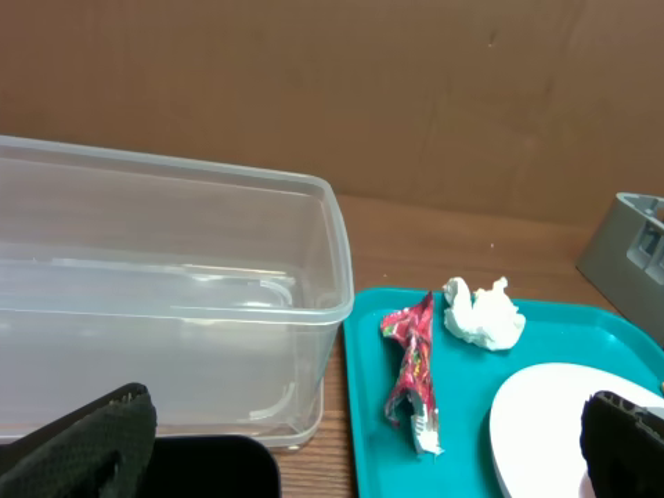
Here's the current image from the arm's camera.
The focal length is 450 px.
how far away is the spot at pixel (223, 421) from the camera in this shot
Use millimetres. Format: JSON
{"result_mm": 262}
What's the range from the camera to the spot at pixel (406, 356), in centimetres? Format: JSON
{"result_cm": 29.3}
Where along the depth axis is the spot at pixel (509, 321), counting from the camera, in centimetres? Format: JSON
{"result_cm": 37.3}
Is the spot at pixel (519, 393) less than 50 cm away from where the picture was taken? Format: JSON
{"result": true}
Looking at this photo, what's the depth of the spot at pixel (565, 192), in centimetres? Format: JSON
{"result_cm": 65.0}
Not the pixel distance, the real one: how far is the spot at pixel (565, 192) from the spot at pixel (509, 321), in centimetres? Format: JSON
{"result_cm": 37.2}
